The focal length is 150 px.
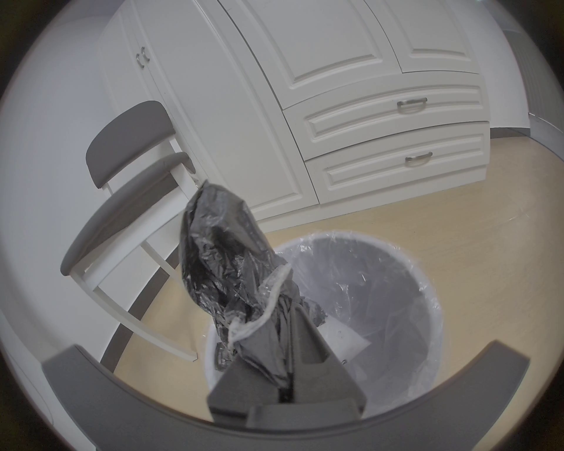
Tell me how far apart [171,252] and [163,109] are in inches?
34.39

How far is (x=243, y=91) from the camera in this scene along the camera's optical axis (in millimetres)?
387

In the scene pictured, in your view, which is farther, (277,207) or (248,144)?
(277,207)

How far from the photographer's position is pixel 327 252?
0.198 metres

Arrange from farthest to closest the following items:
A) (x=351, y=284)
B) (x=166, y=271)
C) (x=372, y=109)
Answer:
(x=166, y=271) > (x=372, y=109) > (x=351, y=284)

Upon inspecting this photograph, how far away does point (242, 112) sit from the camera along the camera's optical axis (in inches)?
16.92

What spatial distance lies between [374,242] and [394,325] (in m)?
0.096

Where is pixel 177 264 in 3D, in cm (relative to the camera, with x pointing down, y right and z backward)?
(27.4, -74.0, -93.2)

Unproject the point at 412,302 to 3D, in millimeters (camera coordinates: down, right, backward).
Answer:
(69, 116, -101)

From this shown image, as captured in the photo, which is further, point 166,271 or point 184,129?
point 166,271

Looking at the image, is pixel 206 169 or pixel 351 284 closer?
pixel 351 284

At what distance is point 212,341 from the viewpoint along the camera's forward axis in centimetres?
13.7

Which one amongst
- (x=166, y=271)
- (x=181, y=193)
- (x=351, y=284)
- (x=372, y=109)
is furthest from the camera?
(x=166, y=271)

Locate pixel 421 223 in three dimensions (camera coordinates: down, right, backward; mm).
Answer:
(-7, 453, -390)

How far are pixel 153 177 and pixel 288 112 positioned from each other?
419 mm

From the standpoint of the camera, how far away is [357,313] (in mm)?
201

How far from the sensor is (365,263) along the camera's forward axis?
16.8 cm

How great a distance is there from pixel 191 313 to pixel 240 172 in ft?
1.992

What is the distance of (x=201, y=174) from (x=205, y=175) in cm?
2.1

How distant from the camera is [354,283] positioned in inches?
7.57

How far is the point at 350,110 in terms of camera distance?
1.200ft

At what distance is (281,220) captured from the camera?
2.281ft

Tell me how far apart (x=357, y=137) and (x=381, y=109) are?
119mm
